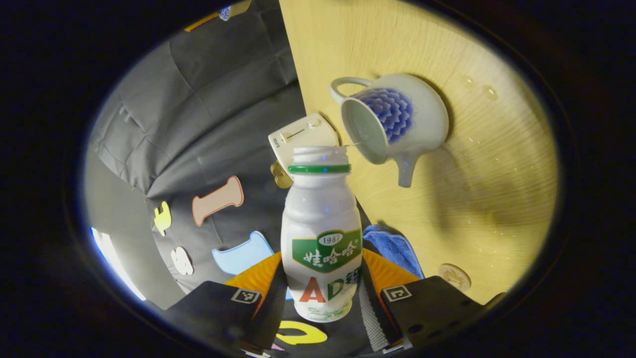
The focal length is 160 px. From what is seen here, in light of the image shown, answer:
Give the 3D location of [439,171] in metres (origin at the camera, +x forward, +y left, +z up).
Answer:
(0.145, -0.141, 0.014)

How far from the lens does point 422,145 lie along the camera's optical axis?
4.03 inches

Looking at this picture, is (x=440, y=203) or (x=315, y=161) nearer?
(x=315, y=161)

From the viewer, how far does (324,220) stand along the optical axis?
8.9cm

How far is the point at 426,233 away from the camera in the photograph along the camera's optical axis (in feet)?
0.731

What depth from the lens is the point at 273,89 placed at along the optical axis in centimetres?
51.8

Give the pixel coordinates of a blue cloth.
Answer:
[394, 247]

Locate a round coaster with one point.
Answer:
(454, 276)

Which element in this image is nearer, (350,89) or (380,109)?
(380,109)

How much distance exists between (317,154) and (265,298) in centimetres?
10.2

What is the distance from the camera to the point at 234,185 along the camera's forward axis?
0.599m

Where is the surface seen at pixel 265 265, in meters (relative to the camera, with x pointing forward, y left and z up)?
(0.105, 0.043, -0.075)

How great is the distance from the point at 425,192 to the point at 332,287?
0.616ft

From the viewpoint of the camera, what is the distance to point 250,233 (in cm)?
53.1

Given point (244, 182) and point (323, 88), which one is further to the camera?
point (244, 182)

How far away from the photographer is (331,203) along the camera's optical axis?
92 mm

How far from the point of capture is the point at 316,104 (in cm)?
39.7

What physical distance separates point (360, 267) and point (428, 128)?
0.431ft

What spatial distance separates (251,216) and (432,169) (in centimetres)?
57.8
